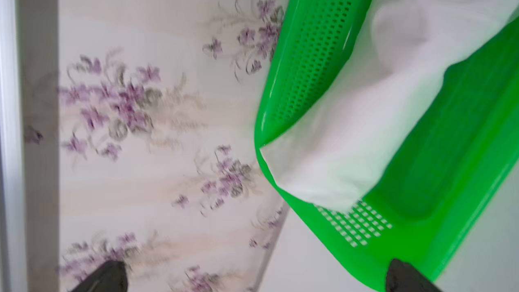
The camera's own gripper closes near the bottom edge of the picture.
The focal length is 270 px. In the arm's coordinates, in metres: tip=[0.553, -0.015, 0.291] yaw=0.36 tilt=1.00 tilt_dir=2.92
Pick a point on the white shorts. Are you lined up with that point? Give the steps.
White shorts: at (449, 3)
Spot straight below the gripper: (450, 193)
Gap right in the image ≈ 0.003 m
Gap up in the image ≈ 0.138 m
Image right, in the arm's axes = (cos(yaw), sin(yaw)) = (cos(0.36), sin(0.36)) = (0.936, 0.352)
Image up, in the arm's axes = (-sin(yaw), cos(yaw)) = (-0.352, 0.936)
Move = gap right * image right + gap up * image up = 0.003 * (0.936, 0.352) + 0.138 * (-0.352, 0.936) = (-0.046, 0.130) m
Target = tip + move = (0.553, -0.015) + (-0.046, 0.130) = (0.507, 0.115) m
Distance to move = sqrt((-0.046)^2 + 0.130^2) = 0.138 m
Lined up (within 0.02 m)? 0.138 >= 0.02, so no
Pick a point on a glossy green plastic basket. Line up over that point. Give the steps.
Glossy green plastic basket: at (323, 25)
Spot straight below the gripper: (450, 193)
Gap right in the image ≈ -0.143 m
Gap up in the image ≈ 0.168 m
Image right, in the arm's axes = (cos(yaw), sin(yaw)) = (cos(0.36), sin(0.36)) = (0.936, 0.352)
Image up, in the arm's axes = (-sin(yaw), cos(yaw)) = (-0.352, 0.936)
Move = gap right * image right + gap up * image up = -0.143 * (0.936, 0.352) + 0.168 * (-0.352, 0.936) = (-0.193, 0.107) m
Target = tip + move = (0.553, -0.015) + (-0.193, 0.107) = (0.360, 0.092) m
Distance to move = sqrt((-0.193)^2 + 0.107^2) = 0.221 m
Lined up to begin with (within 0.02 m)? 0.221 >= 0.02, so no
